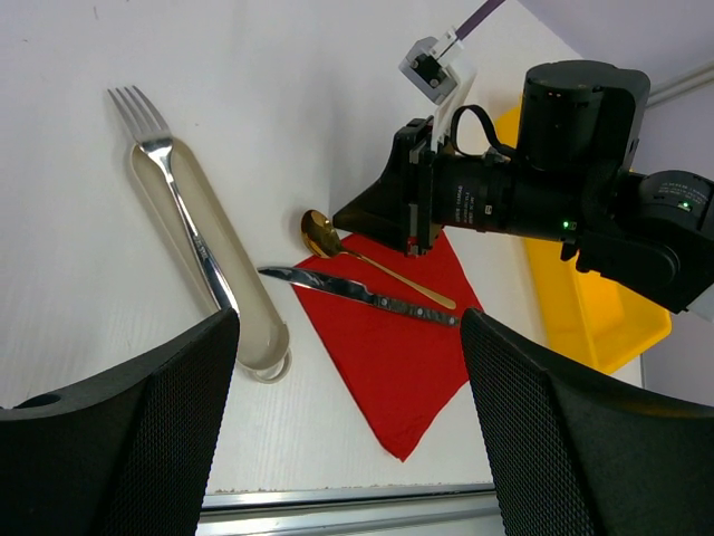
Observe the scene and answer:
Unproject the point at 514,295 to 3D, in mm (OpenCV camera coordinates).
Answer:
(197, 31, 550)

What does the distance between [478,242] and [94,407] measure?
0.495m

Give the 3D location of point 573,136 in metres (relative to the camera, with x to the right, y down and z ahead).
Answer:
(0.130, -0.080, 0.261)

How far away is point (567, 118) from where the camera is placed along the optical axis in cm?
25.4

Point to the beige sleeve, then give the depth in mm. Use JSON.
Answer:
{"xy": [240, 293], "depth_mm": 348}

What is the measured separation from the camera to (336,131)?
0.434 m

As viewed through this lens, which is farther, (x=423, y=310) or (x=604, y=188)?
(x=423, y=310)

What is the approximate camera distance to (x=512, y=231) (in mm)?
321

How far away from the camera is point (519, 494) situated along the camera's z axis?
10.6 centimetres

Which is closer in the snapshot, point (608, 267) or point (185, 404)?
point (185, 404)

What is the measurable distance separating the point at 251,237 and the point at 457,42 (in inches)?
8.33

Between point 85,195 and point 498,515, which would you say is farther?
point 498,515

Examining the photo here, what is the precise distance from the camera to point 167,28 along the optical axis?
0.353m

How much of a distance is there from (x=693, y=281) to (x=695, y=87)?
2.652 feet

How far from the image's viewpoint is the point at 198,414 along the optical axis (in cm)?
11.4

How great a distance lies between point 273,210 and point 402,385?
0.206 m

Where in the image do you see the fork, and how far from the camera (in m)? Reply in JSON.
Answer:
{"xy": [190, 223], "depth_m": 0.333}

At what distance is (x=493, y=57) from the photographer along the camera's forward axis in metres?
0.614

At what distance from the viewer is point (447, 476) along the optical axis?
442mm
